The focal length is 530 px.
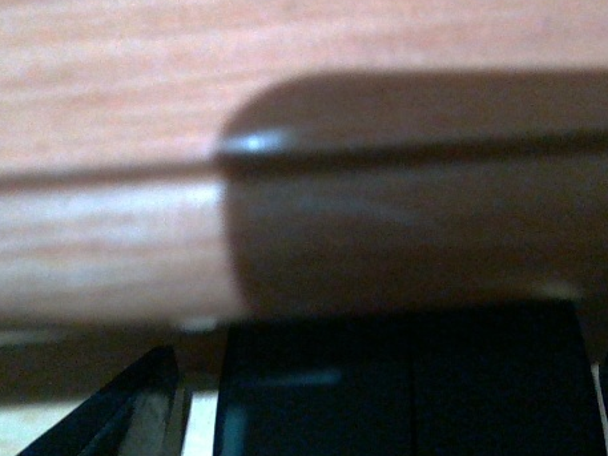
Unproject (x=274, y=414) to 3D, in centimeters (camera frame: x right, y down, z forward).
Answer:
(-0.5, 3.1, 8.8)

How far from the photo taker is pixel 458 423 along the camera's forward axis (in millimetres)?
84

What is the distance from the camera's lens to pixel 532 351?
3.42 inches

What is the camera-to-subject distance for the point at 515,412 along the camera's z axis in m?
0.083

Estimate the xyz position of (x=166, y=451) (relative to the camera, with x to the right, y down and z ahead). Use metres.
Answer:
(-0.028, 0.045, 0.107)

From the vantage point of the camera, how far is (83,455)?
7.3 cm

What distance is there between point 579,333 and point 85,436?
81 mm

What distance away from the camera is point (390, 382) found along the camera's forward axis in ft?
0.285

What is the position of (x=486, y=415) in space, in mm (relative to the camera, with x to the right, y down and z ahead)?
(30, 31, 84)

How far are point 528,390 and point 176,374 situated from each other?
0.064 metres

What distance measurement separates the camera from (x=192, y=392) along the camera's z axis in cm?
11.2

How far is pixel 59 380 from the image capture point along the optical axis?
0.380 ft

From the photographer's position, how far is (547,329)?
0.289ft

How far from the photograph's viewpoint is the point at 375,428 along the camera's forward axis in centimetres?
8.5
